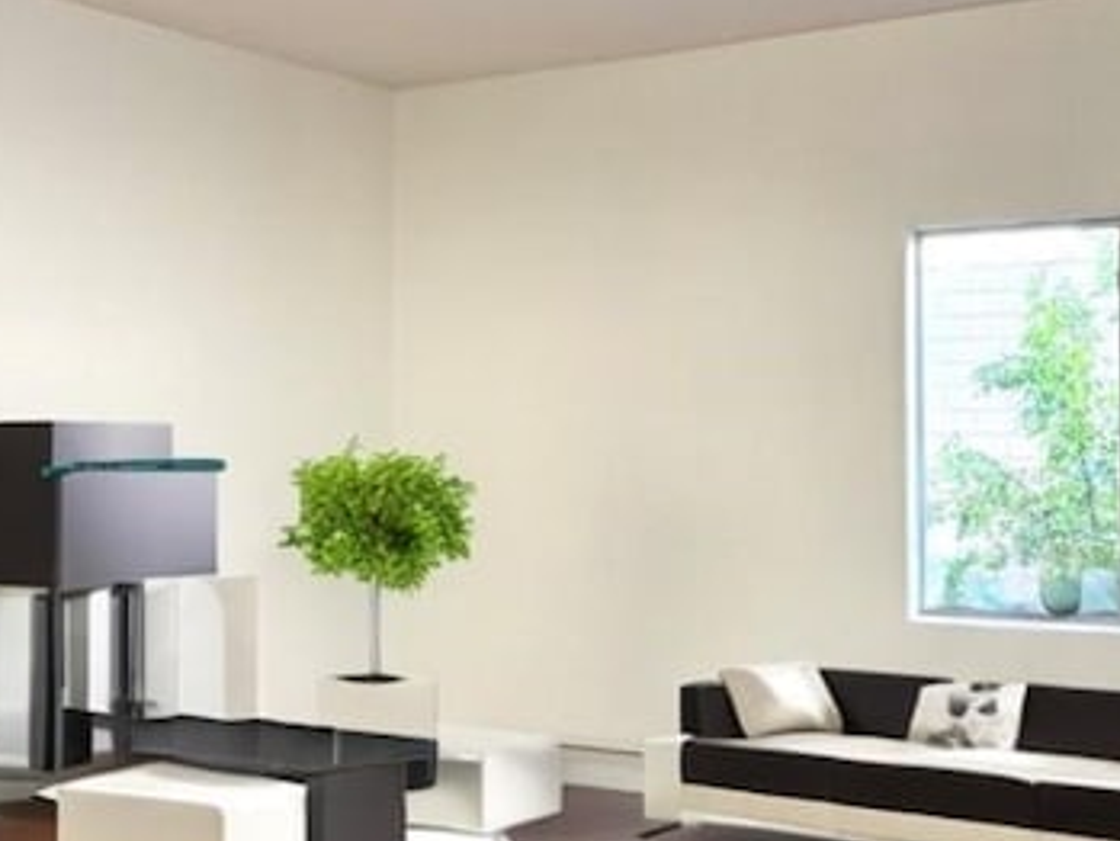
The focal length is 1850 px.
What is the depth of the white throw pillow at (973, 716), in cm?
629.7
